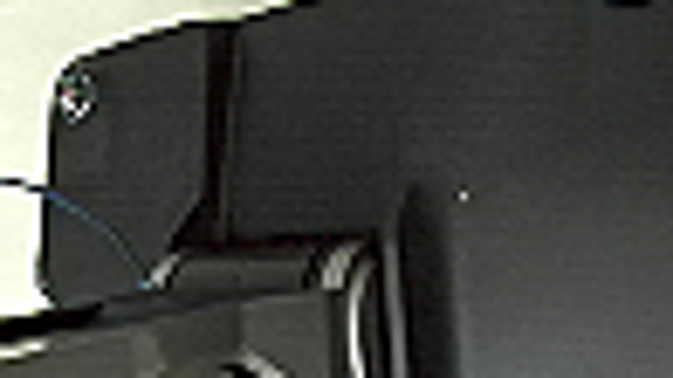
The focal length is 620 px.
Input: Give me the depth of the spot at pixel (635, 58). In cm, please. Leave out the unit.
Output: 43.1
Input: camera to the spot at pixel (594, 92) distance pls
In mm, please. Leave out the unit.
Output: 439
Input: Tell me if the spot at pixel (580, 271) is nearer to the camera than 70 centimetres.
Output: Yes
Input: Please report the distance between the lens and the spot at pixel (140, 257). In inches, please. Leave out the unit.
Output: 23.3
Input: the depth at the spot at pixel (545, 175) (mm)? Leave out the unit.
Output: 443
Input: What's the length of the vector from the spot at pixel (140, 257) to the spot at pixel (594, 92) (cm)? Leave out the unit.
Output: 41.6
